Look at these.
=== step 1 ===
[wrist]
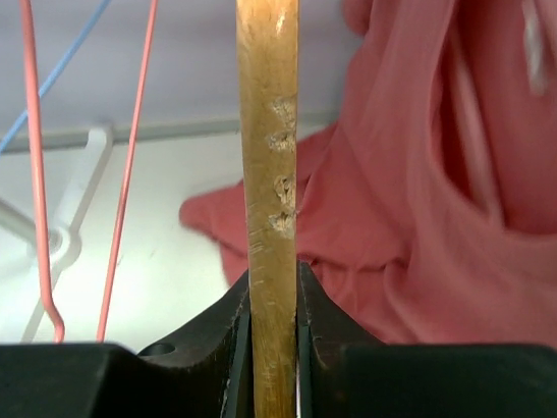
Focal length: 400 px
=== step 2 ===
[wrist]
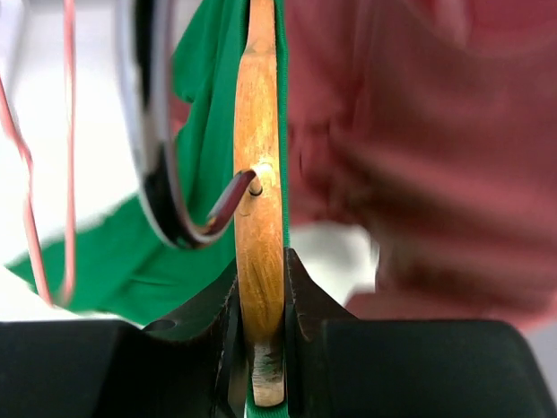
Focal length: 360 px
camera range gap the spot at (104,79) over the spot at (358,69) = 131 millimeters
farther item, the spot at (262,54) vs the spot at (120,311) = The spot at (120,311)
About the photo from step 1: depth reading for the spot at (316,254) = 476 millimeters
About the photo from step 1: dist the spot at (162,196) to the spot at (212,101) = 161 millimeters
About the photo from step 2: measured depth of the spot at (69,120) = 464 millimeters
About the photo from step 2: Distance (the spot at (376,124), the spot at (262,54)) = 217 millimeters
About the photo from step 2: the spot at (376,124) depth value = 304 millimeters
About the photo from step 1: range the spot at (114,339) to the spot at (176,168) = 246 millimeters
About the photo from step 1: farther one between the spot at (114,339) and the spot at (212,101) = The spot at (212,101)
